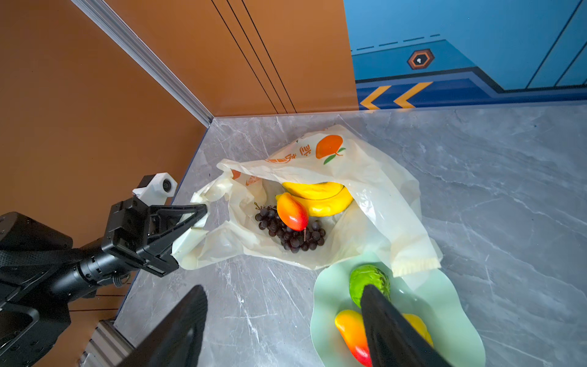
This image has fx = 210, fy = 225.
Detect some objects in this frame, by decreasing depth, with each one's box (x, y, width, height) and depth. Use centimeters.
- yellow banana: [282, 182, 62, 18]; 44.7 cm
- dark purple grape bunch: [255, 206, 71, 48]; 43.9 cm
- yellow banana: [294, 187, 59, 30]; 43.8 cm
- red yellow mango: [277, 193, 32, 38]; 41.6 cm
- green cabbage: [349, 265, 41, 43]; 34.4 cm
- red yellow mango: [335, 310, 37, 57]; 33.9 cm
- light green plate: [311, 253, 174, 114]; 31.5 cm

